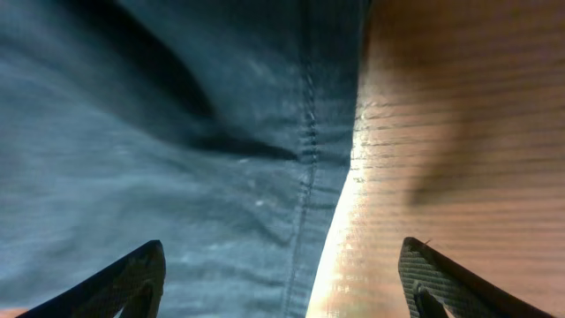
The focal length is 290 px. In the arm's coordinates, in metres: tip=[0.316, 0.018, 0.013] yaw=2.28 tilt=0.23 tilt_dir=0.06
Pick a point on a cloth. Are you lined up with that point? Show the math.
Cloth: at (177, 101)
Going straight down, the gripper lands at: (290, 199)
Offset right in the picture ≈ -0.041 m
Offset up in the picture ≈ 0.041 m
Picture right, in the arm's axes = (cos(yaw), sin(yaw)) = (cos(2.28), sin(2.28)) = (-0.651, 0.759)
Picture up, in the arm's axes = (-sin(yaw), cos(yaw)) = (-0.759, -0.651)
Move = offset right · picture right + offset up · picture up = -0.041 · (-0.651, 0.759) + 0.041 · (-0.759, -0.651) = (-0.004, -0.058) m
New position = tip + move = (0.316, 0.018) + (-0.004, -0.058) = (0.312, -0.040) m
Distance to move = √((-0.004)² + (-0.058)²) = 0.058 m
Lined up (within 0.02 m)? 0.058 ≥ 0.02, so no
